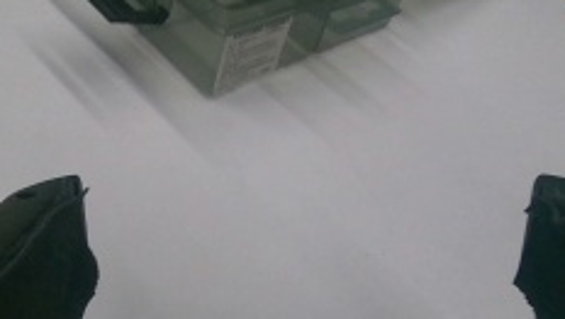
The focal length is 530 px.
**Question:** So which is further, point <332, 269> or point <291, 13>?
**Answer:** Point <291, 13>

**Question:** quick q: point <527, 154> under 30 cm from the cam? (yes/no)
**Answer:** Yes

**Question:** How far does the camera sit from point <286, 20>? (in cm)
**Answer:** 20.5 cm

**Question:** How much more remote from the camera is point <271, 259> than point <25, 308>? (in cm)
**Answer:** 10.1 cm

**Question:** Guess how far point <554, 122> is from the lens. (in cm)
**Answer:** 26.8 cm

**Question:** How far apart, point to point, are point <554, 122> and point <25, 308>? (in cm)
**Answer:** 26.4 cm

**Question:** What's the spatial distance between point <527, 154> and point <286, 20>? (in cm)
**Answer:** 12.7 cm

